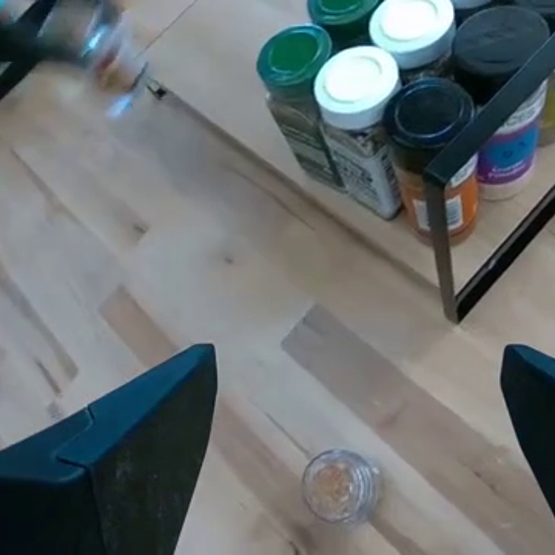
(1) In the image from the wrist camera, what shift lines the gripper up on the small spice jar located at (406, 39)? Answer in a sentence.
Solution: Shift 3.6 cm to the right and 8.2 cm up.
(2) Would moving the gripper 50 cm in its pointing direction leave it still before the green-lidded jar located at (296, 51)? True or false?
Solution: false
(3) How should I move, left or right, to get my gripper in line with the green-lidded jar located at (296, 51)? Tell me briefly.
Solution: Left, as far as I can tell.
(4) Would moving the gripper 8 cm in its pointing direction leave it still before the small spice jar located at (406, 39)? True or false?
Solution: true
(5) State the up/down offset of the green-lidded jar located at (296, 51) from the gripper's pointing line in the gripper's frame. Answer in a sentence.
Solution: Offset is 7.8 cm up.
